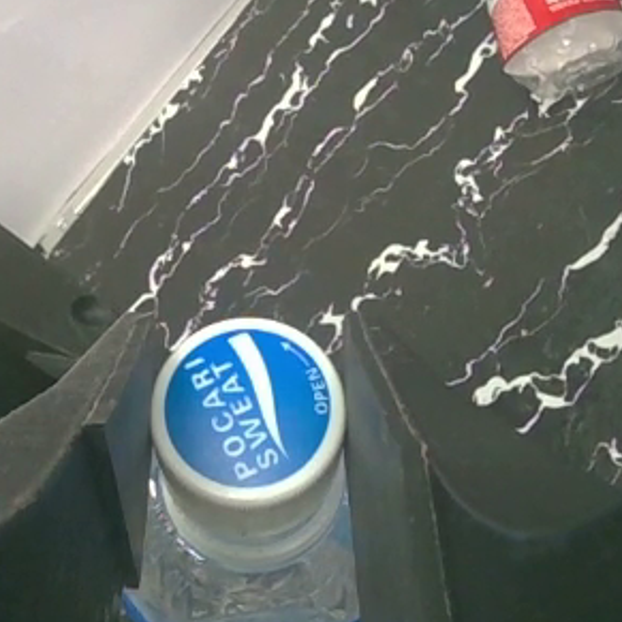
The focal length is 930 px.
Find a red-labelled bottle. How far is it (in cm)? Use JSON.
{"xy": [561, 22], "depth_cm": 52.4}
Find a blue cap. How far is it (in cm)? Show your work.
Location: (246, 413)
Edges: (247, 319), (247, 503)
Apparent size = 503 - 319 = 184 px
Physical size: about 2.7 cm
Depth = focal length * physical size / apparent size = 930 * 2.7 / 184 = 13.6 cm
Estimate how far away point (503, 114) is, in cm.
57.8
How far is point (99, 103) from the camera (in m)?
0.785
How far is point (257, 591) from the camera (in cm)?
16.1
